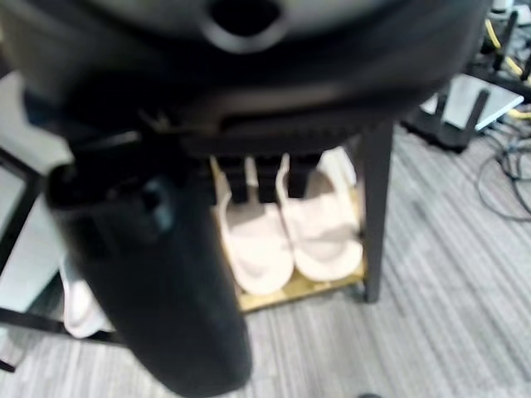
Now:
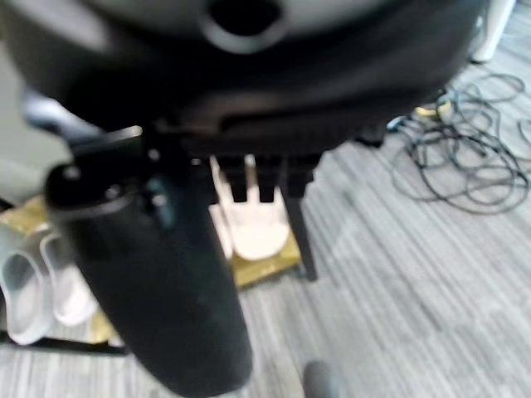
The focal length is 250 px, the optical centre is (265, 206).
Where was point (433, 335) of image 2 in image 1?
[519, 385]
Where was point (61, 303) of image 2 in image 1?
hidden
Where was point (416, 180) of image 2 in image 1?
[507, 195]
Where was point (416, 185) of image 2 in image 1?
[506, 201]
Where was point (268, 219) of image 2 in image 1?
[335, 233]
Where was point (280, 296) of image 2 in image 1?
[332, 315]
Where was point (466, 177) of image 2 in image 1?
out of view
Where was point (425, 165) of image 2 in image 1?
[518, 177]
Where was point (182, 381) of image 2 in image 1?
on the gripper
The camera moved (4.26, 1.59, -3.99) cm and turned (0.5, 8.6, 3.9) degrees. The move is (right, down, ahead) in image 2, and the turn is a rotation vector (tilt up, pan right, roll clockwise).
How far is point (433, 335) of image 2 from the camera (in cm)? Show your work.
Match in image 1: (519, 385)
Lens distortion: too large to triangulate
Estimated depth ≈ 49.1 cm
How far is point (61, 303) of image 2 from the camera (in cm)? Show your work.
Match in image 1: hidden, so can't triangulate
Estimated depth ≈ 41.3 cm
